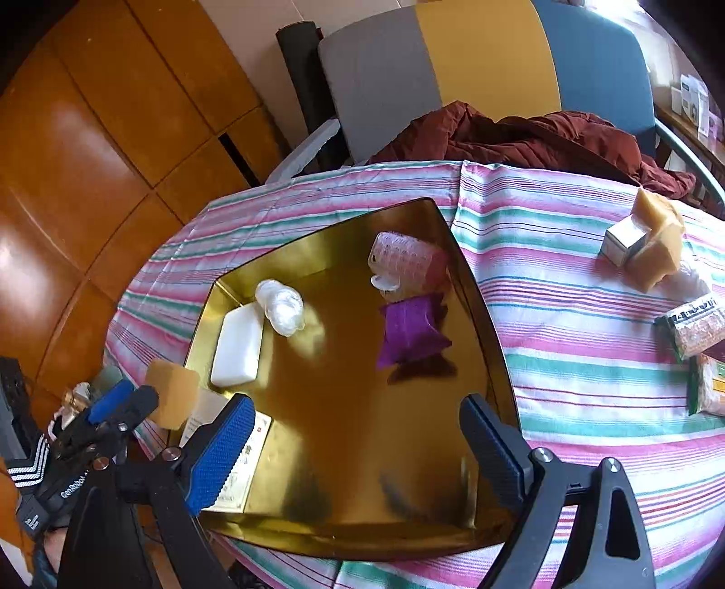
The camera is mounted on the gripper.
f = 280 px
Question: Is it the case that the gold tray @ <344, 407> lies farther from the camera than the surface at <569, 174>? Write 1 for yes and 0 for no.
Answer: 0

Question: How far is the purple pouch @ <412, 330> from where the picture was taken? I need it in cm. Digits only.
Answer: 19.8

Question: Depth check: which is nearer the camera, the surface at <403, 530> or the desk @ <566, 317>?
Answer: surface at <403, 530>

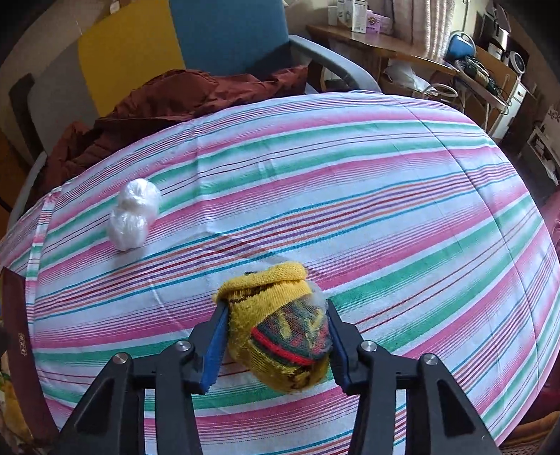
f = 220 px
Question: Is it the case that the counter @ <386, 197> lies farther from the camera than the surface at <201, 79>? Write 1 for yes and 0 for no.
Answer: 0

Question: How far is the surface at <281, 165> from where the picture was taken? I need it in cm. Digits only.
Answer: 21.6

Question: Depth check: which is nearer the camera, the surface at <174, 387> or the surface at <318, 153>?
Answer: surface at <174, 387>

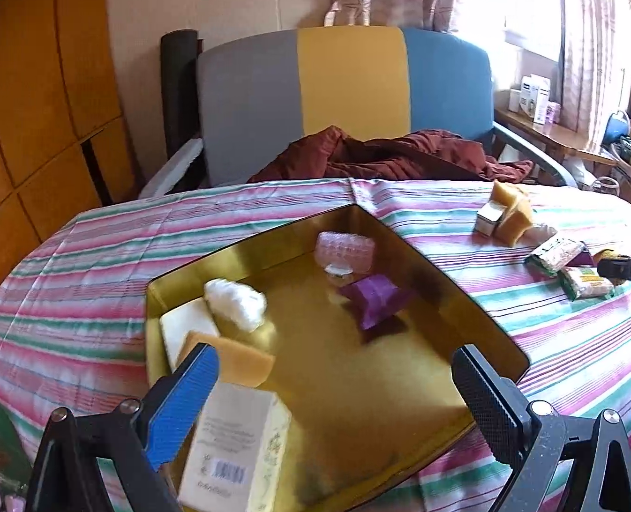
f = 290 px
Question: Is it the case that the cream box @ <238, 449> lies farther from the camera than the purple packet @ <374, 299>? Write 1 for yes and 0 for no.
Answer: 0

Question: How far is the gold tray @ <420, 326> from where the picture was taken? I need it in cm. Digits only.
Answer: 27.2

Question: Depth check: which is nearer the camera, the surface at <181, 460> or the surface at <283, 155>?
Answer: surface at <181, 460>

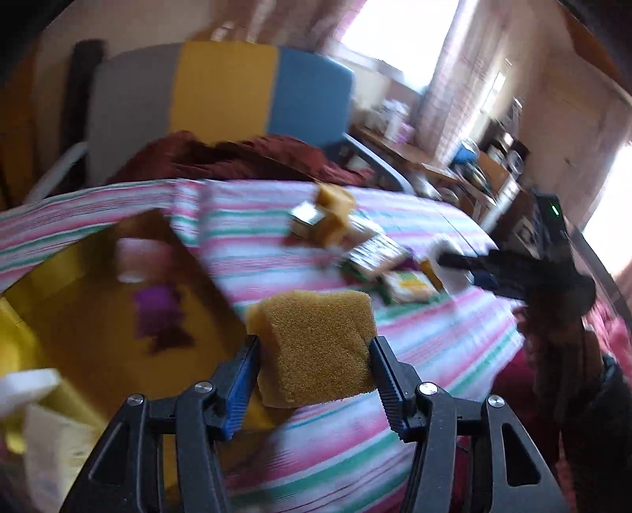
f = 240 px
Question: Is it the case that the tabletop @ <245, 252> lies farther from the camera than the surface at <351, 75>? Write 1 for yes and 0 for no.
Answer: 0

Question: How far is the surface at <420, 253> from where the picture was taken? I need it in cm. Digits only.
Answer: 45.5

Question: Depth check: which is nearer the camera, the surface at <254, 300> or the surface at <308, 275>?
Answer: surface at <254, 300>

